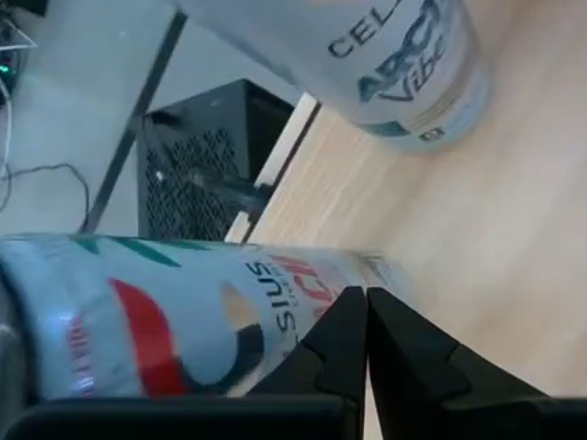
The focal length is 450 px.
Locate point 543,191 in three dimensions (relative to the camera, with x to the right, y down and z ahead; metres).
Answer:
(0.093, -0.011, 0.162)

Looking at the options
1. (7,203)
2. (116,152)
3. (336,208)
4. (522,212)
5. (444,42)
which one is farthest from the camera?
(7,203)

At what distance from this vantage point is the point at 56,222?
1919 millimetres

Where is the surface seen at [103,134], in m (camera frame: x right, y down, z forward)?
(-0.741, -0.336, 1.818)

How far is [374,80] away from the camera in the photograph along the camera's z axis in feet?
0.411

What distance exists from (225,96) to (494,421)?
2.234 ft

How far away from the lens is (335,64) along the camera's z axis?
11.4 centimetres

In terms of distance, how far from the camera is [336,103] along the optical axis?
0.141 metres

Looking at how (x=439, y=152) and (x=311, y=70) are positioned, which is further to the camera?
(x=439, y=152)

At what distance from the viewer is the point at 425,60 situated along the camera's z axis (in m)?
0.128

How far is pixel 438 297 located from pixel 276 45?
118 mm

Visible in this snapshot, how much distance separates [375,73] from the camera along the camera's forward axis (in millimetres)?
121

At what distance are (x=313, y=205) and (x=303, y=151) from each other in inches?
1.13

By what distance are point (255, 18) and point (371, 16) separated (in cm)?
2.7

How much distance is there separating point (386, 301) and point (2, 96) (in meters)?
2.706

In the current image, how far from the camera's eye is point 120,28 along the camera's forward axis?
1.852 meters

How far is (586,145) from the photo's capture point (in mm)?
157

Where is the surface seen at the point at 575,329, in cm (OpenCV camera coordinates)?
(9.7, 3.8, 14.8)

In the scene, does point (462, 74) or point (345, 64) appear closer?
point (345, 64)

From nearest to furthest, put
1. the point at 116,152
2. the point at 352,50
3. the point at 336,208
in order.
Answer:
1. the point at 352,50
2. the point at 336,208
3. the point at 116,152

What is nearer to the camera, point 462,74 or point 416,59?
point 416,59

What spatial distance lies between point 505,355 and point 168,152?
65.9cm

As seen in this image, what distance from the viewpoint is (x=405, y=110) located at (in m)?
0.147
